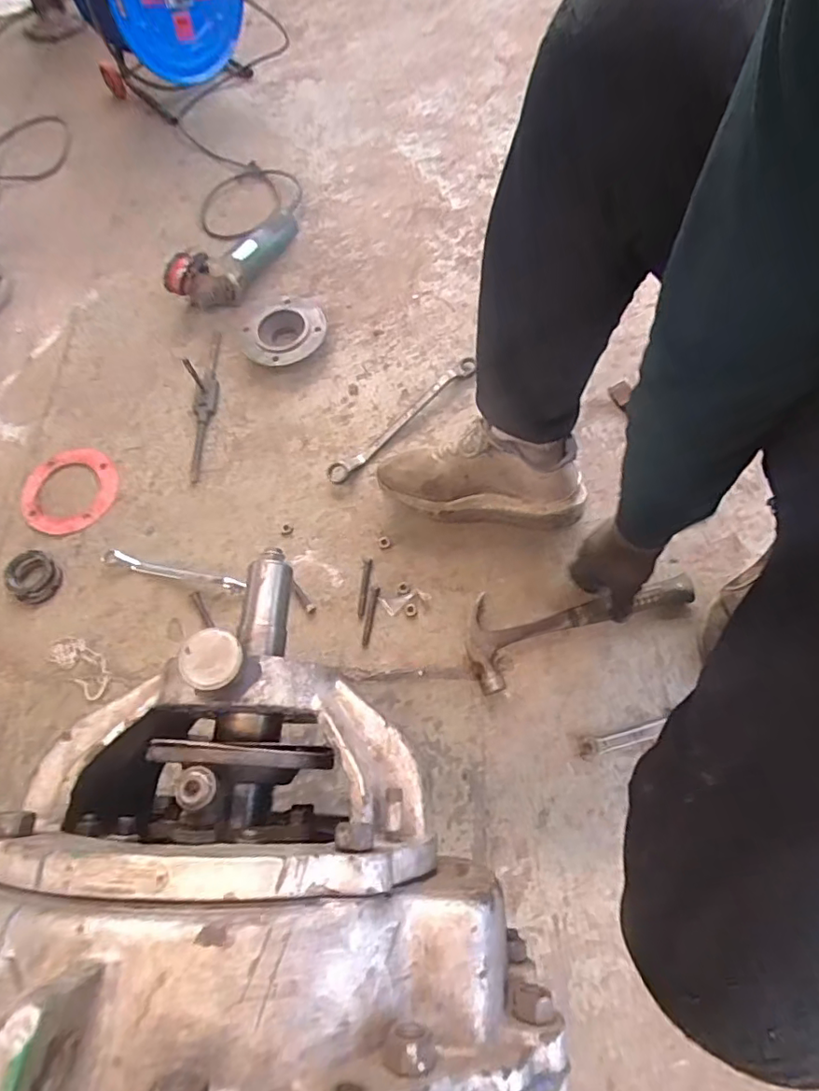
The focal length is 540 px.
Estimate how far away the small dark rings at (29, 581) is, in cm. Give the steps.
Edge pixels: (3, 577), (62, 577)
Physical size parallel to the image plane ≈ 8.8 cm
Apparent size = 62 - 3 = 59 px
Distance = focal length * physical size / apparent size = 540 * 8.8 / 59 = 80.5 cm
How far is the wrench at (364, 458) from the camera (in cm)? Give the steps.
Edge pixels: (329, 481), (475, 364)
Physical size parallel to the image plane ≈ 30.7 cm
Apparent size = sqrt((475 - 329)^2 + (481 - 364)^2) = 187 px
Distance = focal length * physical size / apparent size = 540 * 30.7 / 187 = 88.7 cm
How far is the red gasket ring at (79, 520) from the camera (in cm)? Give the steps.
Edge pixels: (21, 492), (118, 492)
Physical size parallel to the image plane ≈ 15.7 cm
Apparent size = 118 - 21 = 97 px
Distance = focal length * physical size / apparent size = 540 * 15.7 / 97 = 87.4 cm
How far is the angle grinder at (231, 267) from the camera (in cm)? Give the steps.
Edge pixels: (164, 287), (297, 233)
Physical size parallel to the image plane ≈ 26.6 cm
Apparent size = sqrt((297 - 164)^2 + (287 - 233)^2) = 144 px
Distance = focal length * physical size / apparent size = 540 * 26.6 / 144 = 99.8 cm
